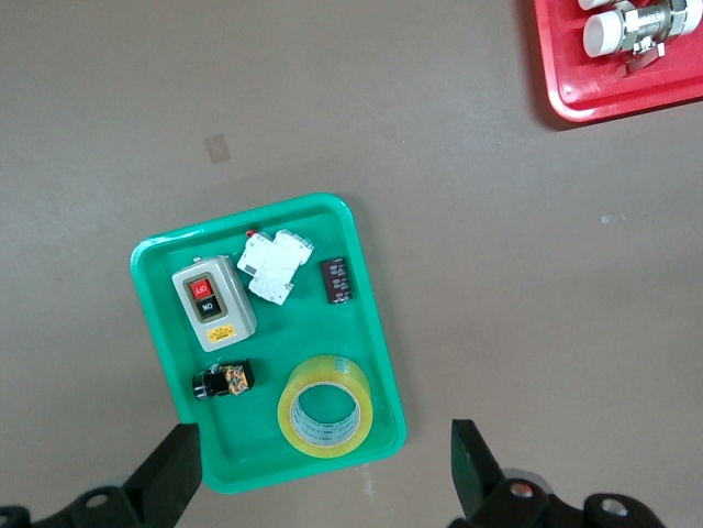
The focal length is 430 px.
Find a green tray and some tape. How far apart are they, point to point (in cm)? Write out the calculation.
Green tray: pixel (247, 455), depth ≈ 55.4 cm
Tape: pixel (315, 439), depth ≈ 51.0 cm
Gap across the image ≈ 10.1 cm
Depth gap = 55.4 - 51.0 = 4.4 cm
Distance = √(gap across the image² + depth gap²) = √(10.1² + 4.4²) = 11.0 cm
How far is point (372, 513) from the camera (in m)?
0.568
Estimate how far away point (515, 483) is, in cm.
10.6
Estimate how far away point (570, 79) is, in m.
0.480
